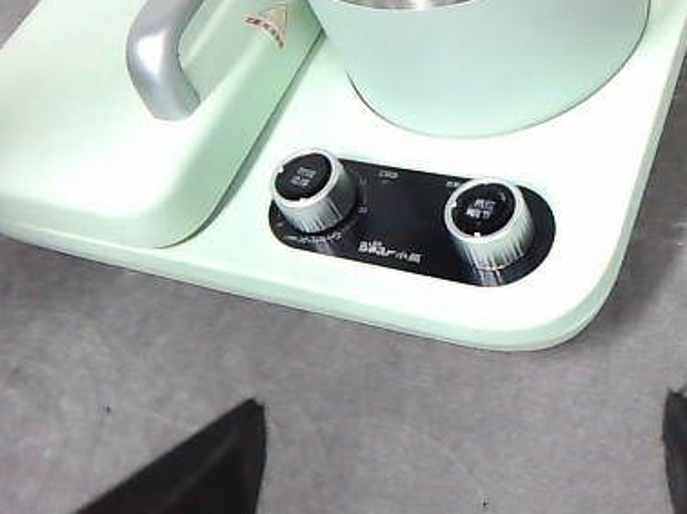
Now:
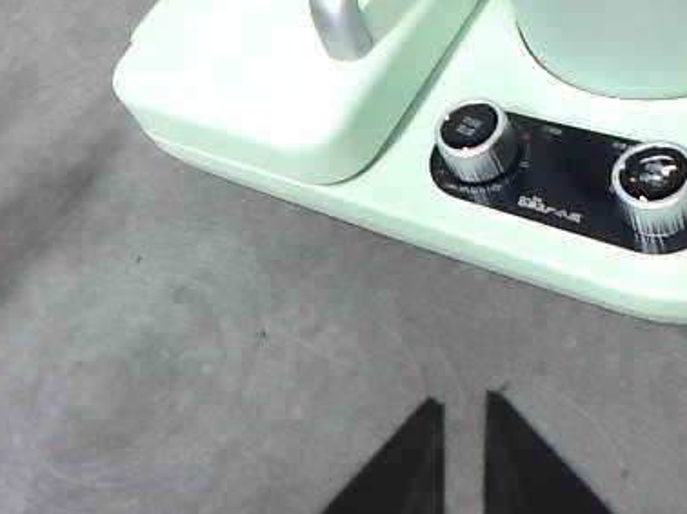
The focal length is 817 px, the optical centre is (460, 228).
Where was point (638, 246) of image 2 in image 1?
[477, 280]
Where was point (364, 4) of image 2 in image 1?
[186, 62]
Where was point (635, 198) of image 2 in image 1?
[469, 235]
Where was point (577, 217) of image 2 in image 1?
[416, 257]
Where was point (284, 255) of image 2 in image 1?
[127, 324]
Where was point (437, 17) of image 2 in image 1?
[265, 70]
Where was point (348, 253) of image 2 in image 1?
[195, 315]
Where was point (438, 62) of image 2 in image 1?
[272, 114]
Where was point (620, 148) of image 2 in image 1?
[452, 186]
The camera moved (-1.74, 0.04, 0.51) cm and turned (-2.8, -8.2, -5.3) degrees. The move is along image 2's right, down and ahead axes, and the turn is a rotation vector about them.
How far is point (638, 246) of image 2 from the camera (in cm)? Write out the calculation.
Match in image 1: (477, 280)
Lens distortion: small
With the camera's turn undone = (477, 280) rotated by (2.8, 8.2, 5.3) degrees = (592, 247)
Disparity in x = 592 - 638 = -46 px
Pixels from centre = 592 - 460 = 132 px
Depth = (focal length * move right - pixels from centre * move ahead) / disparity = (817 * (-1.74) - 132 * 0.51) / (-46) = (-1421.58 - 67.32) / (-46) = -1488.9 / (-46) = 32.4 cm
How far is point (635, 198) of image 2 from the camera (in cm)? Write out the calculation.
Match in image 1: (469, 235)
Lens distortion: small
With the camera's turn undone = (469, 235) rotated by (2.8, 8.2, 5.3) degrees = (588, 201)
Disparity in x = 588 - 635 = -47 px
Pixels from centre = 588 - 460 = 128 px
Depth = (focal length * move right - pixels from centre * move ahead) / disparity = (817 * (-1.74) - 128 * 0.51) / (-47) = (-1421.58 - 65.28) / (-47) = -1486.86 / (-47) = 31.6 cm
